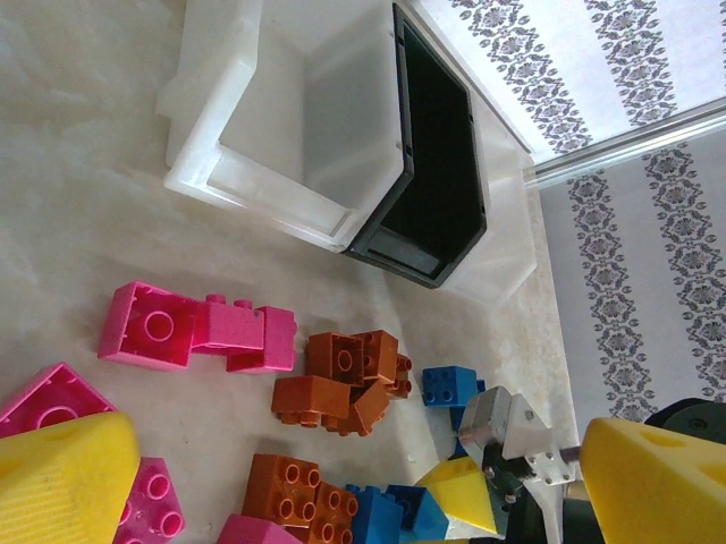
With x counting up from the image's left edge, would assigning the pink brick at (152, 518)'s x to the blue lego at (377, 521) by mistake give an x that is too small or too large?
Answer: Too small
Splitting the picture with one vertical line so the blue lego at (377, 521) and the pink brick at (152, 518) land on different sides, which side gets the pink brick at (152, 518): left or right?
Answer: Left
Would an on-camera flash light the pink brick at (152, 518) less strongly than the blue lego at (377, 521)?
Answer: No
